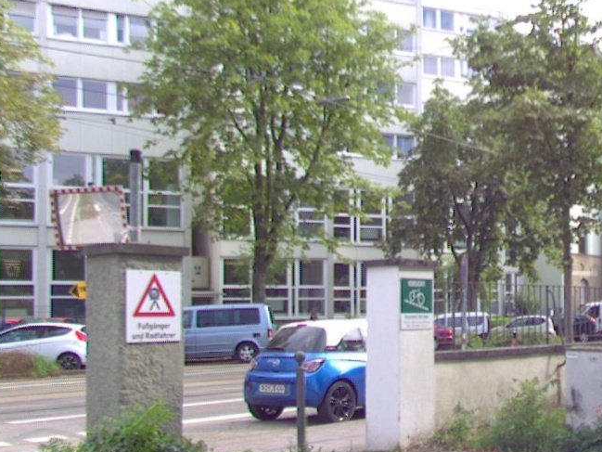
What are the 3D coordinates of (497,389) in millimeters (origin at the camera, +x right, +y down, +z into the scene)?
(2213, 1780, 10157)

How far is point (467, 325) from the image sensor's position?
10.1 meters

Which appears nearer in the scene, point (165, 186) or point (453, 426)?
point (453, 426)

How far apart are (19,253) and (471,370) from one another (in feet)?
111

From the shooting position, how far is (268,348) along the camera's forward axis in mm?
13848

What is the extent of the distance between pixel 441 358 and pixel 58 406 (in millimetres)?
9495

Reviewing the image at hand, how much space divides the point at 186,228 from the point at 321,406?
28240 mm

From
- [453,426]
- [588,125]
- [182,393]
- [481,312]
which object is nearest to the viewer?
[182,393]

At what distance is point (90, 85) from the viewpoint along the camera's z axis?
40.4m

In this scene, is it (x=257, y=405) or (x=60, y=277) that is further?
(x=60, y=277)

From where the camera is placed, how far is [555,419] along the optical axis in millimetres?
8498

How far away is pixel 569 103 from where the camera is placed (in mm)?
18928

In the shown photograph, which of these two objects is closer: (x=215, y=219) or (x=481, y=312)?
(x=481, y=312)

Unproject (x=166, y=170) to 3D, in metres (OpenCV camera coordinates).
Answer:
(-4.80, -1.98, 36.73)

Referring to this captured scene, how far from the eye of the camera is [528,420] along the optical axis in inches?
338

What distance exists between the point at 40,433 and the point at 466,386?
21.5ft

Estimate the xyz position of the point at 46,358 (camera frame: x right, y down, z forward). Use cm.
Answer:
(-671, 357, 2711)

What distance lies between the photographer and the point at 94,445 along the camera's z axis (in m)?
11.6

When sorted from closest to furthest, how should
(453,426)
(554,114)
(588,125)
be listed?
1. (453,426)
2. (554,114)
3. (588,125)

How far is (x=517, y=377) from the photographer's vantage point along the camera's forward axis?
8.57 m

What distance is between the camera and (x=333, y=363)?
1321cm

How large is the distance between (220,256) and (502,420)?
120 feet

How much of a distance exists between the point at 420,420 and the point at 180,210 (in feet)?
106
